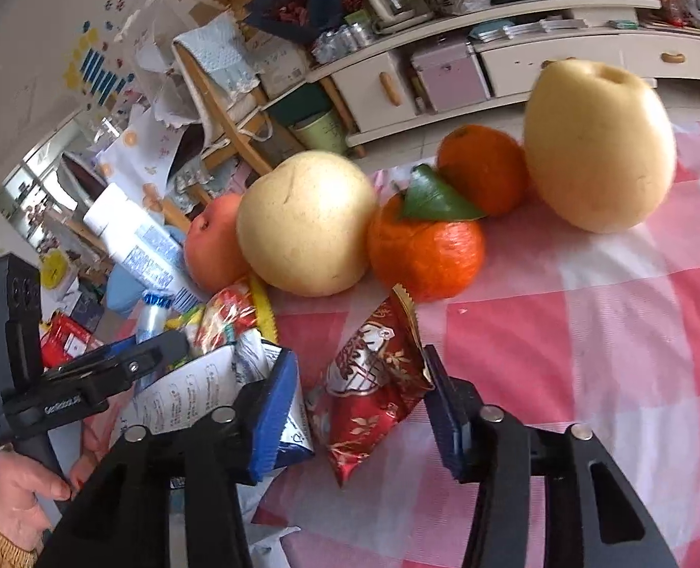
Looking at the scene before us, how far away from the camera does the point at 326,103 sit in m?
1.160

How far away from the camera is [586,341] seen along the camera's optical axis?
0.313 feet

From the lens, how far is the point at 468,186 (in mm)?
137

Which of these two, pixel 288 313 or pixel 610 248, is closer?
pixel 610 248

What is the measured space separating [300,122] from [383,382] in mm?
1422

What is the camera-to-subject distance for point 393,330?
0.370 ft

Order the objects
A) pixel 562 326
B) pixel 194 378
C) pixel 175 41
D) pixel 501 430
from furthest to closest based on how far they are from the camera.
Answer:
pixel 175 41 > pixel 194 378 > pixel 562 326 > pixel 501 430

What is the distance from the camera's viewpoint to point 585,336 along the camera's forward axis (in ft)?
0.316

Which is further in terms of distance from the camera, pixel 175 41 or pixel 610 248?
pixel 175 41

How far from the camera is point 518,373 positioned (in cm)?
10.5

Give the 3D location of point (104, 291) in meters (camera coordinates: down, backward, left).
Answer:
(0.103, -2.595, 2.645)

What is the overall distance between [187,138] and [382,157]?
0.871m

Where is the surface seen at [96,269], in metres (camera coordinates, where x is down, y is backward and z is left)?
(-0.077, -1.446, 1.553)

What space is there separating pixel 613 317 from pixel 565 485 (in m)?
0.077

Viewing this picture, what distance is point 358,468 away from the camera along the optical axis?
0.114 meters

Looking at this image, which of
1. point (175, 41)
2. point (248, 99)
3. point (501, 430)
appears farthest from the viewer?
point (248, 99)

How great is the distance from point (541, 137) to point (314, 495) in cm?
18.3

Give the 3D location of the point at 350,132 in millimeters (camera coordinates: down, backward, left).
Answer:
(-641, -1210, 2)

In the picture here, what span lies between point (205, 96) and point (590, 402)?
1299mm

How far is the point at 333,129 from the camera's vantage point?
1255mm

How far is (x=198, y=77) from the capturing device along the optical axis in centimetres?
86.1

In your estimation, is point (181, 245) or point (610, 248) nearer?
point (610, 248)

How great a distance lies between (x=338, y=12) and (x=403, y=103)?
47.6 centimetres
